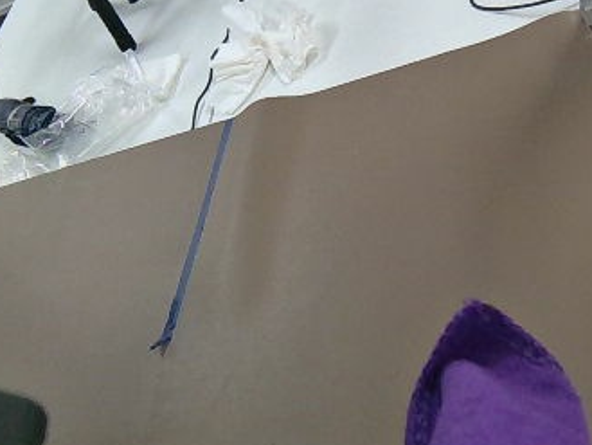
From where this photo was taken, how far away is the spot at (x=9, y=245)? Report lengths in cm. About 94.7 cm.
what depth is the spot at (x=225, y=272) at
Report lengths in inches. About 28.1 in.
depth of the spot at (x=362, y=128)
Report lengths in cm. About 71.2 cm.
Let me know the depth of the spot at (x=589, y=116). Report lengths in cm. About 57.3 cm.
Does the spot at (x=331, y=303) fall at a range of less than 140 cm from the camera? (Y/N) Y.
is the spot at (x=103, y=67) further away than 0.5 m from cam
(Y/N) Y.
